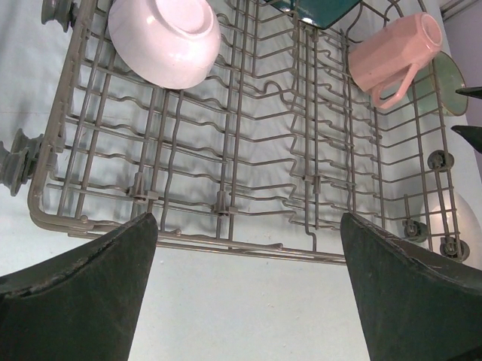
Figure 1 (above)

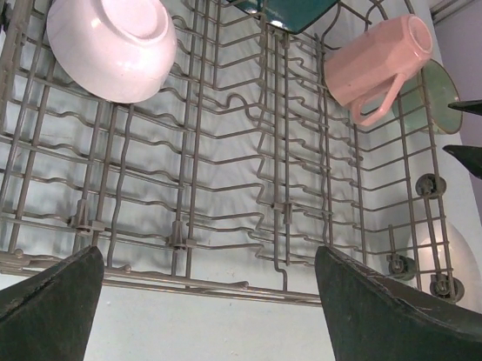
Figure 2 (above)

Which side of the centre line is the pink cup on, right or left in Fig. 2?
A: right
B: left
A
